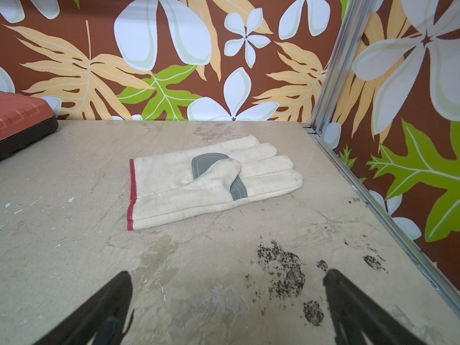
Operator: Distance the end effector must still advance to draw level with the work glove located at (211, 182)? Roughly is fine.
Robot: approx. 173 mm
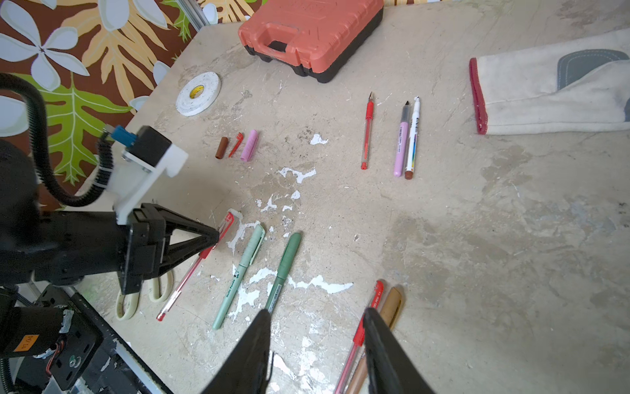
Operator: Distance the end effector must still advance to draw level with the red pen located at (180, 288)? Roughly is fine.
Robot: approx. 181 mm
